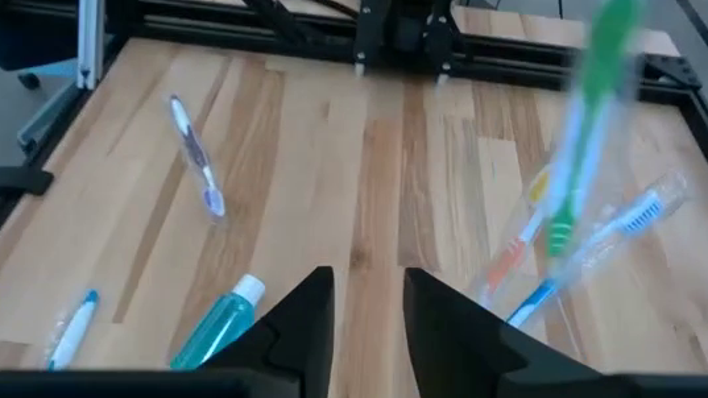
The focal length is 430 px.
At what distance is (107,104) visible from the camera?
0.474 meters

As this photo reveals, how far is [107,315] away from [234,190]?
15.9 cm

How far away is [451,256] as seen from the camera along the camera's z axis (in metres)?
0.406

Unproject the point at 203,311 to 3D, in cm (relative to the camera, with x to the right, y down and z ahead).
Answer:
(-12.5, 9.4, 34.5)

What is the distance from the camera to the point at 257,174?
0.439 m

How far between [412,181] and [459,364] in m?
0.390

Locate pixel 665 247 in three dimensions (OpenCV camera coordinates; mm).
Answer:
(309, 48, 441)

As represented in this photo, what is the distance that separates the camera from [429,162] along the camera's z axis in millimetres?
475

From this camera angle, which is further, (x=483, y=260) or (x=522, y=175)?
(x=522, y=175)

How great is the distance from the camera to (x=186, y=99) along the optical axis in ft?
1.617

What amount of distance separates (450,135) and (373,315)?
24.3 cm

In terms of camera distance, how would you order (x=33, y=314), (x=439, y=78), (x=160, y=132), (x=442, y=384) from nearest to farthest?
(x=442, y=384), (x=33, y=314), (x=160, y=132), (x=439, y=78)

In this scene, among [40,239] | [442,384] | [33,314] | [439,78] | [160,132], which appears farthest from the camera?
[439,78]

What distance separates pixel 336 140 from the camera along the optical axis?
1.573 ft

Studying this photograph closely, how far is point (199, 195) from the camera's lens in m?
0.414

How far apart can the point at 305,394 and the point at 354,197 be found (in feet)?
1.234

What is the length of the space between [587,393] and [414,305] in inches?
2.07

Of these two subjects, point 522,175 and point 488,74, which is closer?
point 522,175

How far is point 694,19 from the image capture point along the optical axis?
262.1 centimetres

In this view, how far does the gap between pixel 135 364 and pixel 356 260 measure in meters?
0.200

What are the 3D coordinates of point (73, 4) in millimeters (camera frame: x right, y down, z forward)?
(-378, -262, 557)

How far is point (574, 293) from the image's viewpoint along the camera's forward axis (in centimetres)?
39.7

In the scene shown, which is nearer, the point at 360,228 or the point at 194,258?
the point at 194,258
